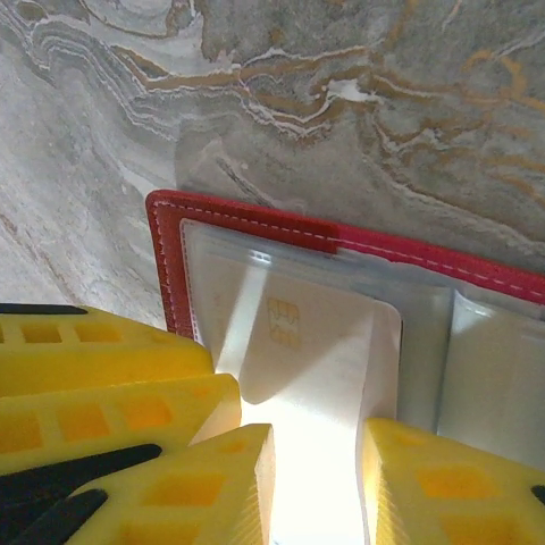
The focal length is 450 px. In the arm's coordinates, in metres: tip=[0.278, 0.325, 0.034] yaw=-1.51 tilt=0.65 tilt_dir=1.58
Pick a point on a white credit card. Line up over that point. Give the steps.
White credit card: pixel (310, 351)
Going straight down, the gripper lands at: (344, 415)
Offset right in the picture ≈ -0.009 m
Offset up in the picture ≈ 0.015 m
Picture right, in the arm's axes = (cos(yaw), sin(yaw)) = (cos(-1.51), sin(-1.51)) = (0.061, -0.998)
Picture up, in the arm's axes = (-sin(yaw), cos(yaw)) = (0.998, 0.061)
Move = offset right × picture right + offset up × picture up = -0.009 × (0.061, -0.998) + 0.015 × (0.998, 0.061) = (0.014, 0.010) m
Goal = tip + move = (0.278, 0.325) + (0.014, 0.010) = (0.292, 0.335) m
Length of the move = √(0.014² + 0.010²) = 0.017 m
Lined up before the move (within 0.02 m)? 0.017 < 0.02, so yes
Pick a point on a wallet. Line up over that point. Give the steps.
Wallet: pixel (543, 371)
Going straight down, the gripper lands at: (344, 415)
Offset right in the picture ≈ 0.037 m
Offset up in the picture ≈ 0.026 m
Picture right, in the arm's axes = (cos(yaw), sin(yaw)) = (cos(-1.51), sin(-1.51)) = (0.061, -0.998)
Picture up, in the arm's axes = (-sin(yaw), cos(yaw)) = (0.998, 0.061)
Move = offset right × picture right + offset up × picture up = 0.037 × (0.061, -0.998) + 0.026 × (0.998, 0.061) = (0.028, -0.035) m
Goal = tip + move = (0.278, 0.325) + (0.028, -0.035) = (0.306, 0.290) m
Length of the move = √(0.028² + (-0.035)²) = 0.045 m
Lined up before the move (within 0.02 m)? 0.045 ≥ 0.02, so no
